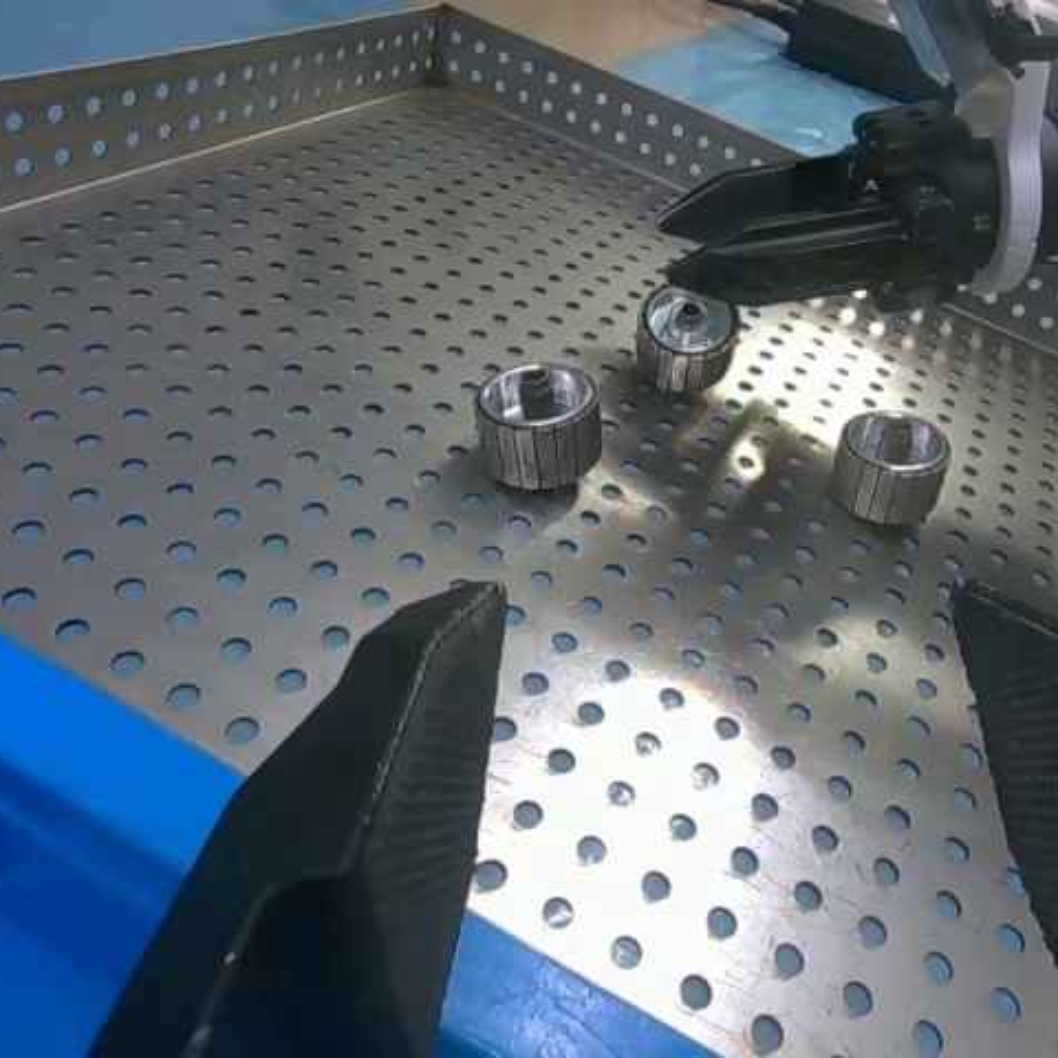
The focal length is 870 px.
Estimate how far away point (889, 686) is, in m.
0.238
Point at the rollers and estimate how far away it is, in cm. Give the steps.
Position in the image: (538, 426)
Edges: (534, 363), (543, 491)
Span in pixels = √((543 − 534)² + (491 − 363)²) = 128 px
True span ≈ 3.7 cm
Distance from the camera = focal length × true span ÷ span in pixels = 870 × 3.7 ÷ 128 = 25.1 cm
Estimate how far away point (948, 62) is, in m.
0.264
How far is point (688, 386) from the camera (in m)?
0.320
